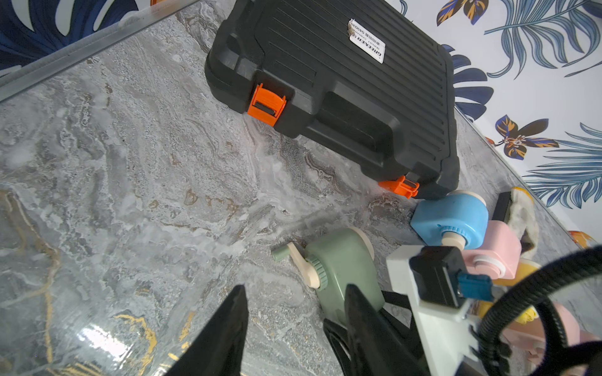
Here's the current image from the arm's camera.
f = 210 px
Query: distance the sharpener seen at (x=342, y=266) and the point at (x=147, y=86)
A. 11 in
B. 6 in
C. 20 in
Result: A. 11 in
Query: Find the distance between the point at (x=350, y=123) and the point at (x=145, y=236).
A. 6 in
B. 11 in
Result: B. 11 in
Query: Are the camera and the point at (x=147, y=86) separated by more than 6.5 in?
A. Yes
B. No
Result: A. Yes
Query: How far apart are the point at (x=309, y=305) and the point at (x=134, y=186) in real space, point to point?
A. 5 in
B. 9 in
C. 2 in
Result: B. 9 in
Query: Is the point at (x=309, y=305) more distant from the camera than 8 in?
A. Yes
B. No
Result: A. Yes
Query: What is the distance between the point at (x=399, y=216) and the point at (x=102, y=242), measured point to point?
A. 15 in
B. 60 in
C. 30 in
Result: A. 15 in
Query: What's the range from the camera to the sharpener seen at (x=342, y=266)?
A. 9 in
B. 5 in
C. 14 in
D. 23 in
Result: A. 9 in
